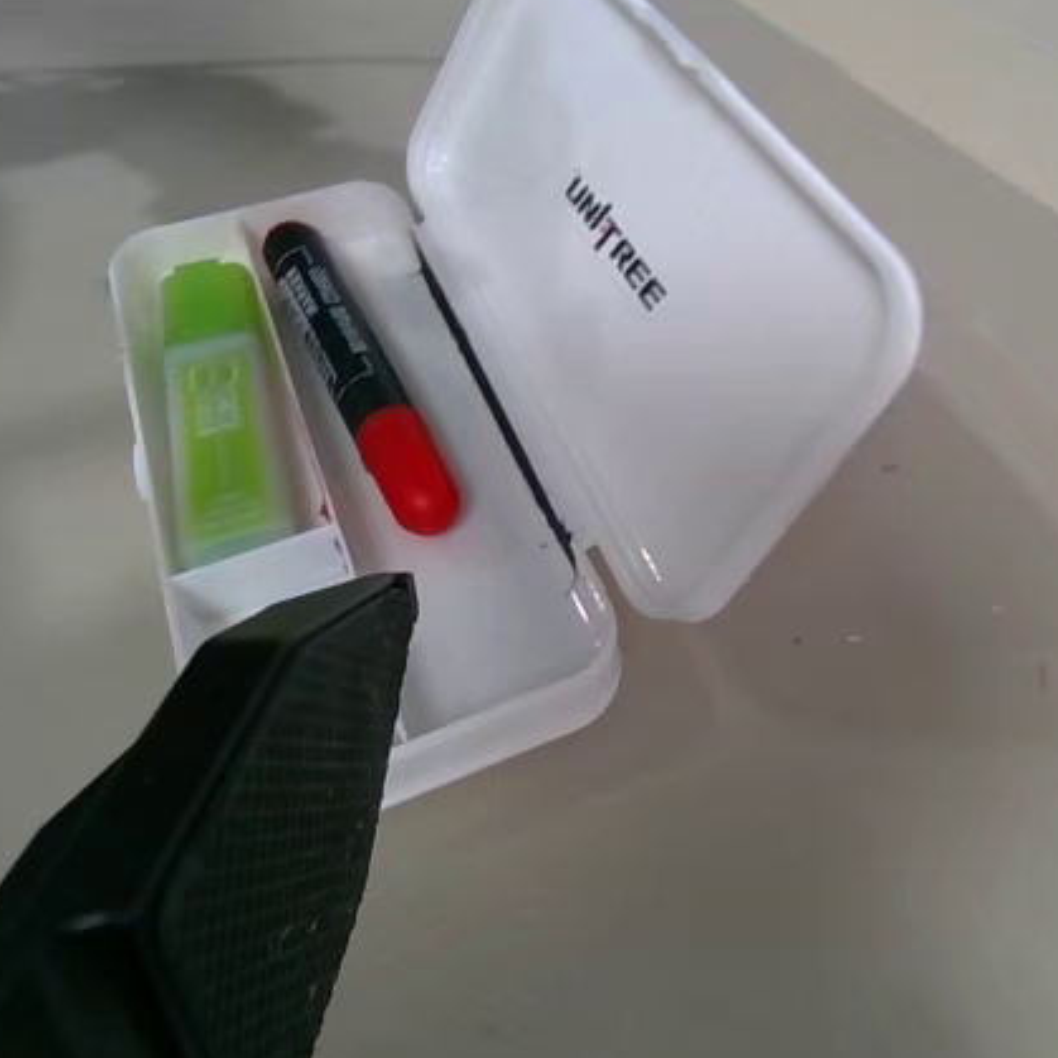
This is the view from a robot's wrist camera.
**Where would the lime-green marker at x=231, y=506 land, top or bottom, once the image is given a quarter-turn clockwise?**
Top.

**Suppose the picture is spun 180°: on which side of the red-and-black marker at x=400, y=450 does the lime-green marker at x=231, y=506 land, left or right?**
Right.

